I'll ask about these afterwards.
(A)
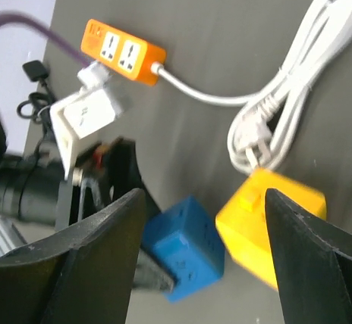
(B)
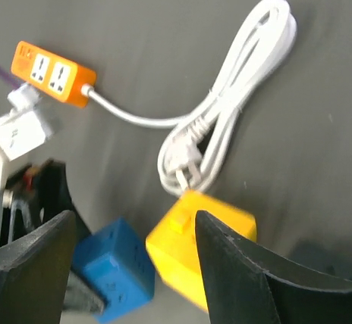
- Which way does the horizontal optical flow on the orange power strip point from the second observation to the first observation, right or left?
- right
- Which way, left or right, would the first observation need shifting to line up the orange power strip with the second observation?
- left
